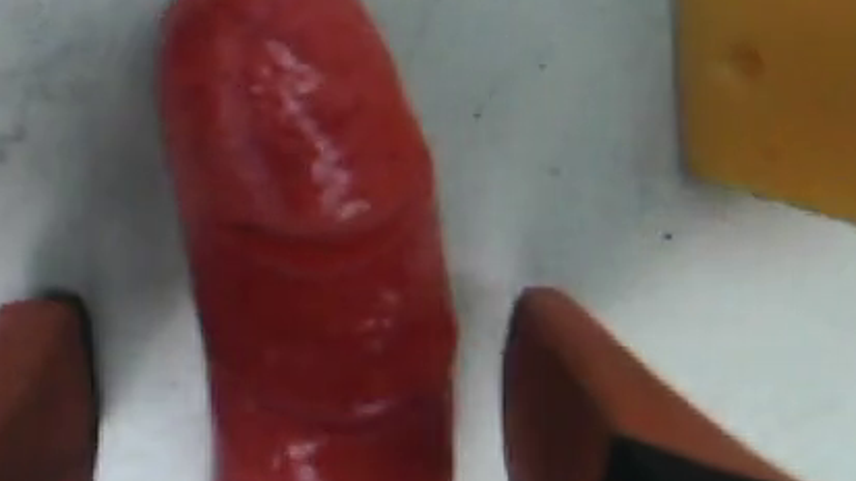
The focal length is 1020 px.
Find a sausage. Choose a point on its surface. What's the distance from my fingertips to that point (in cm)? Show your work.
Where the fingertips would meet: at (301, 373), depth ≈ 12.0 cm
Sausage: at (311, 336), depth ≈ 10.1 cm
Ahead = object depth − fingertip depth = 10.1 − 12.0 = -1.9 cm
Right of the fingertips ≈ 0.1 cm
Down from the fingertips ≈ -0.9 cm
Distance = √(ahead² + right² + down²) = √((-1.9)² + 0.1² + (-0.9)²) = 2.1 cm
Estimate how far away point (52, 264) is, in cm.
12.0
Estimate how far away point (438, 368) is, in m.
0.11
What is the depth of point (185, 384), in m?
0.12
